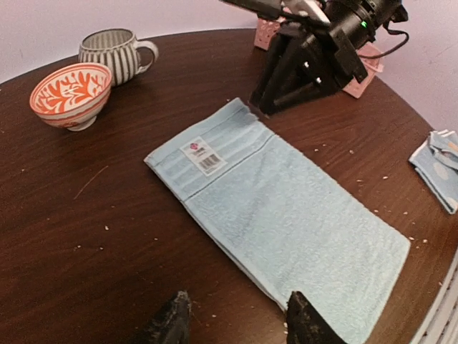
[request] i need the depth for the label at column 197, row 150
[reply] ~0.270 metres
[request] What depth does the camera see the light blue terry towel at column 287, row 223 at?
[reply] ~0.250 metres
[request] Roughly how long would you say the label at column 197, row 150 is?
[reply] ~0.046 metres
